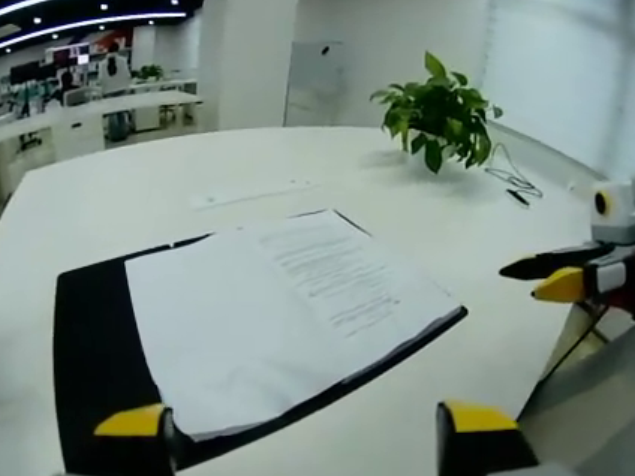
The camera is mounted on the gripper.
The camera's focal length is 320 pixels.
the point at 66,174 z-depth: 66.8 centimetres
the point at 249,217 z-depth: 53.9 centimetres
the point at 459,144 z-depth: 95.3 centimetres
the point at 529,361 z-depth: 32.0 centimetres
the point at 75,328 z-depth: 27.3 centimetres
